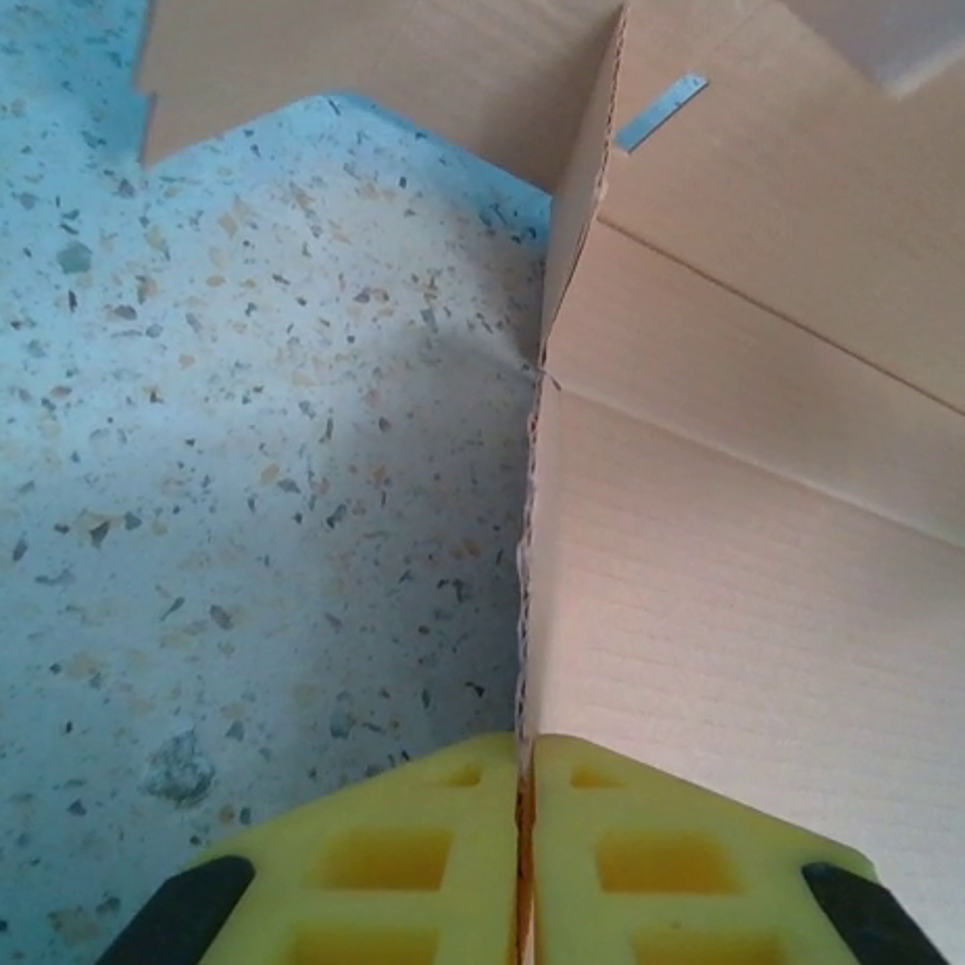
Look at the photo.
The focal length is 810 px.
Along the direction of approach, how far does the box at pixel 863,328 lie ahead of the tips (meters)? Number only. 0.104
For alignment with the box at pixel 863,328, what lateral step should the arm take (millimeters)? right: 72
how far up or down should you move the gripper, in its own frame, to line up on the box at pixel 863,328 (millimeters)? up: 22
